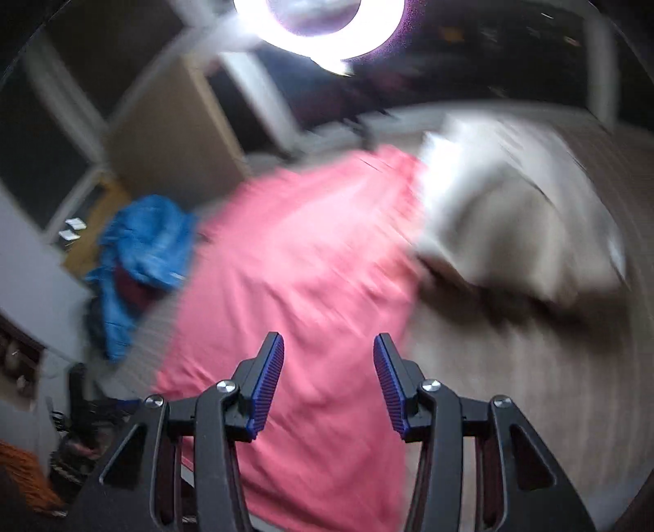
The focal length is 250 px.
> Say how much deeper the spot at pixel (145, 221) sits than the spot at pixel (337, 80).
The depth gap between the spot at pixel (337, 80) and the farther spot at pixel (145, 221) is 8.6 cm.
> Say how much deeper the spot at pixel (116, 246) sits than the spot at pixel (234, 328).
The depth gap between the spot at pixel (234, 328) and the farther spot at pixel (116, 246) is 14.2 cm.
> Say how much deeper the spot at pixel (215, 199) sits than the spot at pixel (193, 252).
The depth gap between the spot at pixel (193, 252) and the farther spot at pixel (215, 199) is 12.9 cm.
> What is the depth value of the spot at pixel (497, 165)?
In camera coordinates, the spot at pixel (497, 165) has a depth of 19.3 cm.
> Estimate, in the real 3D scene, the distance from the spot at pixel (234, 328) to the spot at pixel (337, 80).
The vector from the spot at pixel (234, 328) to the spot at pixel (337, 80) has a length of 55.8 cm.
